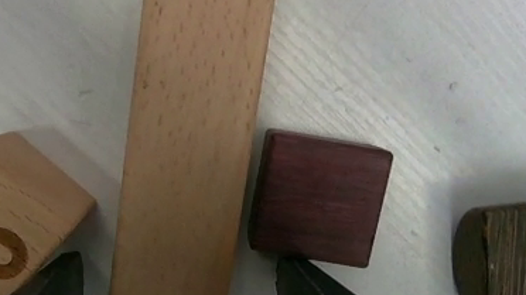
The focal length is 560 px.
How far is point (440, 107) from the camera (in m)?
0.14
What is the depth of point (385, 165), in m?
0.13
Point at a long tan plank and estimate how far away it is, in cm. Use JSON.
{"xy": [205, 4], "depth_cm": 12.4}
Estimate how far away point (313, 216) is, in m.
0.13
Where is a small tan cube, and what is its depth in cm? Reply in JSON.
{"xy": [2, 206], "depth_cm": 12.0}
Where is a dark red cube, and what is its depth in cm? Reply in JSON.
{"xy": [318, 188], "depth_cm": 13.2}
